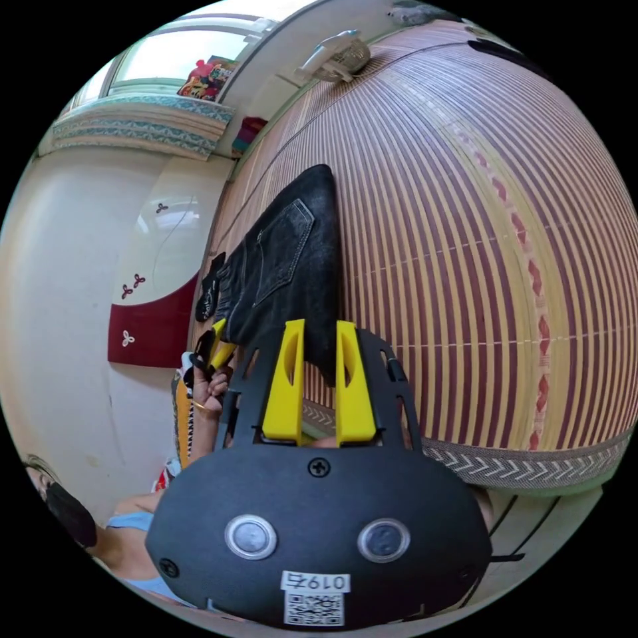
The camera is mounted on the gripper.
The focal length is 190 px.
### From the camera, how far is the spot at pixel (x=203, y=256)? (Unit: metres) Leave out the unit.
1.566

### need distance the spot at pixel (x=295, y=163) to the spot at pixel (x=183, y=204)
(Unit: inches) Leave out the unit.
73.7

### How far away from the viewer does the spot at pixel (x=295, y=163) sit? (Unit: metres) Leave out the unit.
0.497

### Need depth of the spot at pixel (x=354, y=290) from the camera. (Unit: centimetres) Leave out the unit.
26.7

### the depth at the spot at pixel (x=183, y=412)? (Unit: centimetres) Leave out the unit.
83.4

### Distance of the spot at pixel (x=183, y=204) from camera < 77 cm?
No.

